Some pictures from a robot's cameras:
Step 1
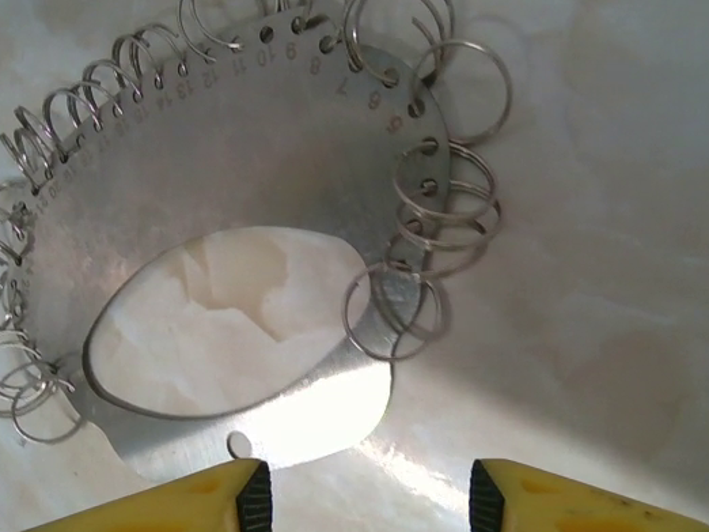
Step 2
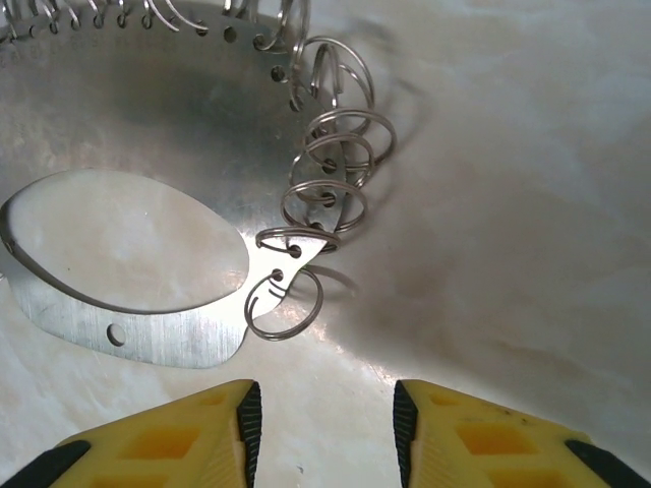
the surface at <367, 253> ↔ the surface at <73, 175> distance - 11.4 centimeters
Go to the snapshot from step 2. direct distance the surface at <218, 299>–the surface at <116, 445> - 7.0 centimeters
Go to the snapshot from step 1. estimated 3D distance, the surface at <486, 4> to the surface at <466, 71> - 1.4 centimeters
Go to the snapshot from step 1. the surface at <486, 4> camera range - 11.8 centimeters
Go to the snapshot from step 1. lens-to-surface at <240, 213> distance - 15.2 centimeters
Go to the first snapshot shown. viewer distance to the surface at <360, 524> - 13.7 centimeters
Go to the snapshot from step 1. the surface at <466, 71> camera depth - 12.1 centimeters
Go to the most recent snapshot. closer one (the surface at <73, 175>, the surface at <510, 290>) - the surface at <510, 290>
